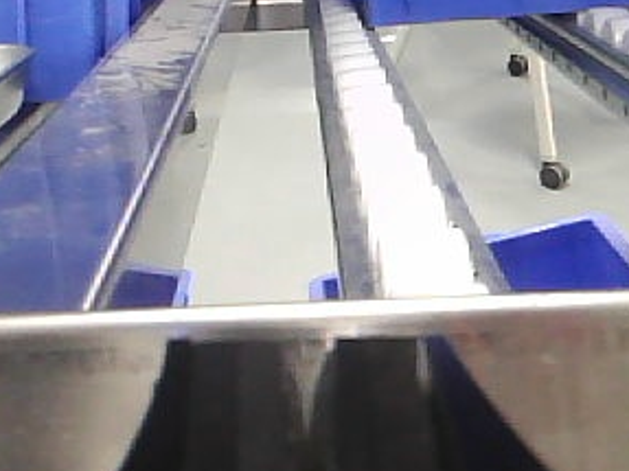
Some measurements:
Taking depth into account, the surface at (549, 301) and the surface at (527, 355) are 1.1 cm apart.
Of the surface at (115, 242) and the surface at (391, 309), the more remote from the camera is the surface at (115, 242).
Between the surface at (279, 412) and the surface at (549, 301), the one lying at greater depth is the surface at (549, 301).
From where the picture was taken, the surface at (527, 355) is about 17.7 cm away.
Of the surface at (424, 364) and the surface at (211, 318), the one nearer the lens is the surface at (424, 364).
